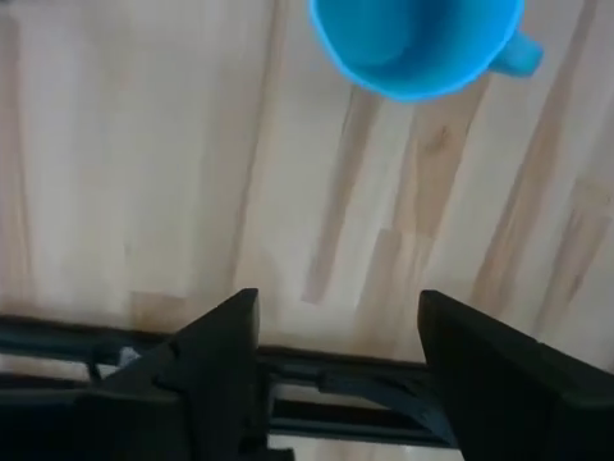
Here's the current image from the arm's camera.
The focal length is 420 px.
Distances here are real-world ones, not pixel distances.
Let me check the distance from the spot at pixel column 233, row 272 to the spot at pixel column 51, row 40. -> Around 0.182 m.
What's the camera's distance to the spot at pixel column 416, row 226? -> Around 0.304 m.
Depth reading at the spot at pixel column 320, row 109? -> Around 0.266 m.
Could you estimate how far the spot at pixel column 51, row 40 is from the camera? -> Around 0.237 m.
Estimate the distance from the camera to the spot at pixel column 598, row 18. -> Around 0.260 m.
How far from the spot at pixel column 407, row 145 is the spot at pixel column 598, row 18? -> Around 0.139 m.
